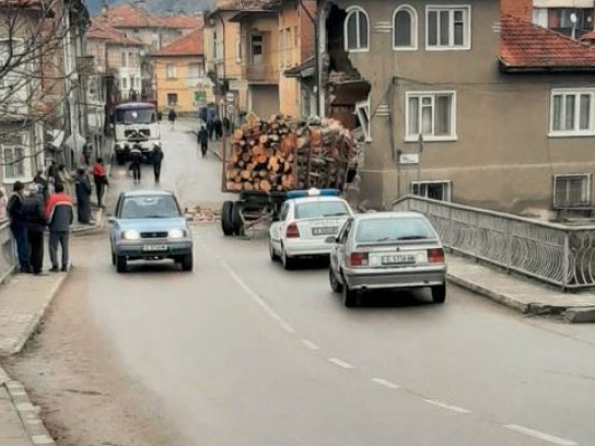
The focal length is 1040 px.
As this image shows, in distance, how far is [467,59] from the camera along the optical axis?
3719 cm

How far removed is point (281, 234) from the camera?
23804 millimetres

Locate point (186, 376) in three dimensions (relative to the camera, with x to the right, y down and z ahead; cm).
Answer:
(-128, 178, 1209)

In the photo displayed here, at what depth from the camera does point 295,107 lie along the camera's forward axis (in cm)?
5426

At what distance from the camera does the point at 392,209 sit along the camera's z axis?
32.2m

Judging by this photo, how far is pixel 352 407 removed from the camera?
10.2 m

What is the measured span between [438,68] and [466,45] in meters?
1.39

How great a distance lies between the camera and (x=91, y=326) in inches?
635

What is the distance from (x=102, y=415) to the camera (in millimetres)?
10248

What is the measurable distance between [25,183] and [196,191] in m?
11.8

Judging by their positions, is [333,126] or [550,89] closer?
[333,126]

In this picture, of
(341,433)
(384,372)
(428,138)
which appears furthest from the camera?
(428,138)

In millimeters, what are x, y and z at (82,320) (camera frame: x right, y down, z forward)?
(-3417, 1556, 16640)

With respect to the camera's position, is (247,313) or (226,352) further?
(247,313)

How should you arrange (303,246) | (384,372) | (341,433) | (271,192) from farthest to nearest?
1. (271,192)
2. (303,246)
3. (384,372)
4. (341,433)

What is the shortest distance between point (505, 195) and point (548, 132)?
284cm

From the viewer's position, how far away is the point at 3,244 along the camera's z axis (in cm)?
2151

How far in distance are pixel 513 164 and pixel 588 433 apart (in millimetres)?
30369

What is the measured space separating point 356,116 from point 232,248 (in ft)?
41.5

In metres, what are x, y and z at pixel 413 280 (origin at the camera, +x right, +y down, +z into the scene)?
(1.94, 0.96, 17.37)

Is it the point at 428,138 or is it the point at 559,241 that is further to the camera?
the point at 428,138

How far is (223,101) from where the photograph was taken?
74972mm

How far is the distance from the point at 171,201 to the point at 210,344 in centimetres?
1132
